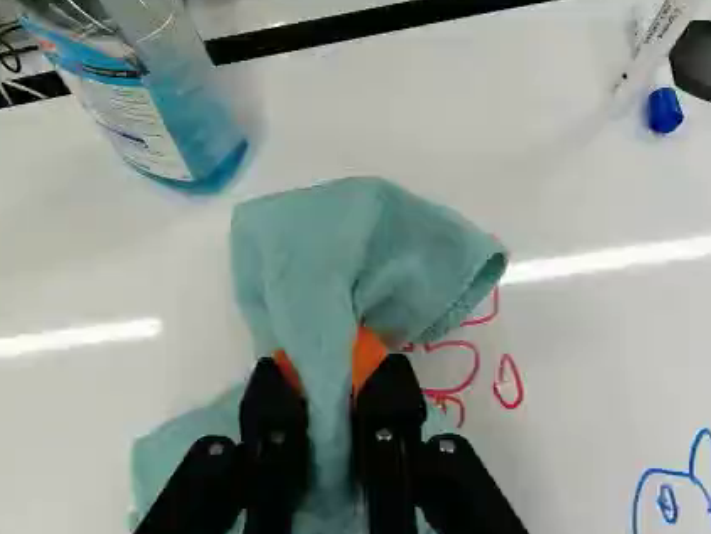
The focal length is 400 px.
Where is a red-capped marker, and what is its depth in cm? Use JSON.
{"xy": [683, 7], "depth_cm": 20.9}
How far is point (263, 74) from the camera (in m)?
0.33
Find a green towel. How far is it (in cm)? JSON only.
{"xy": [339, 251], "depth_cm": 14.6}
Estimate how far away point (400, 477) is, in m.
0.11
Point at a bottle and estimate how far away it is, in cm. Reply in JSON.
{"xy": [117, 68], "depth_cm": 19.2}
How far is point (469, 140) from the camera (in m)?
0.28
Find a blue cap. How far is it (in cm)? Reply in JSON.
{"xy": [662, 113], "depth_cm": 25.8}
